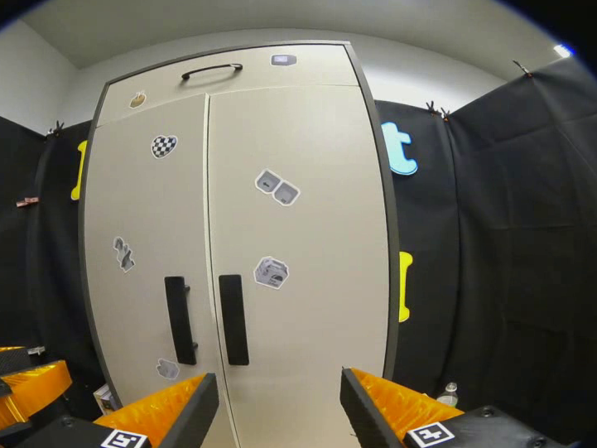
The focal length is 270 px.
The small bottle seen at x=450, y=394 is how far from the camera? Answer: ~0.472 m
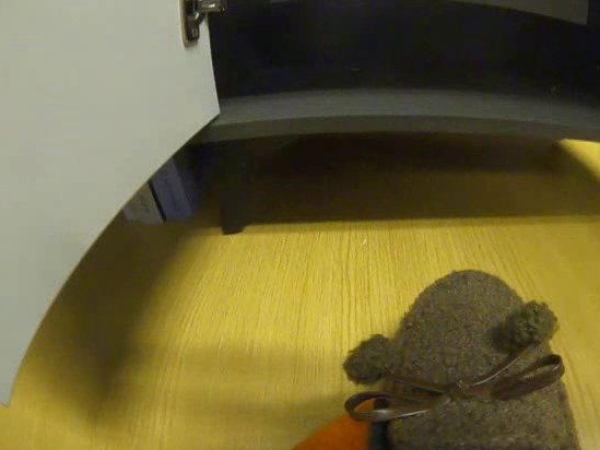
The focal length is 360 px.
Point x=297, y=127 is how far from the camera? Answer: ~0.254 m
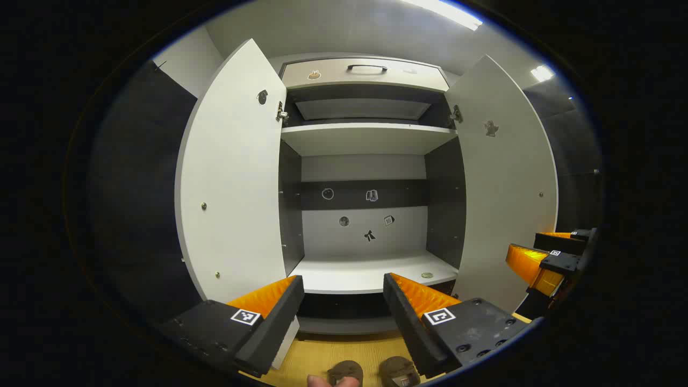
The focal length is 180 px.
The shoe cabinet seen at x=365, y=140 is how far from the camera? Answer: ~0.483 m
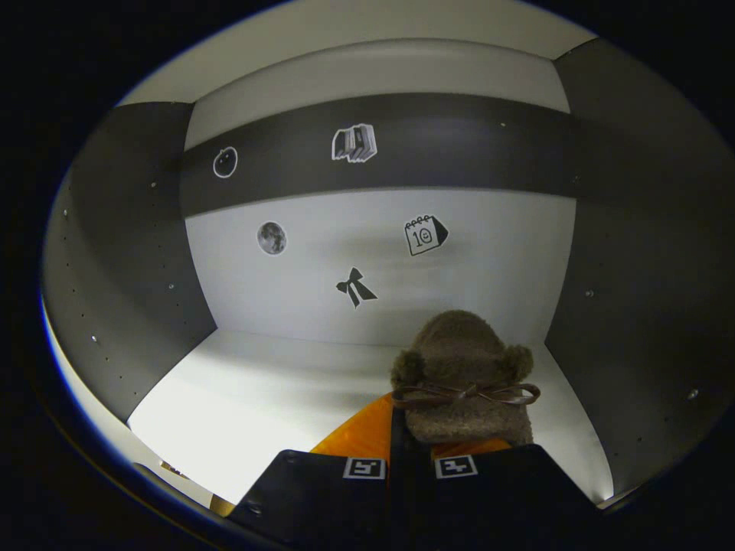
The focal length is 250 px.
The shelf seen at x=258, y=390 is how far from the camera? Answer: ~0.235 m
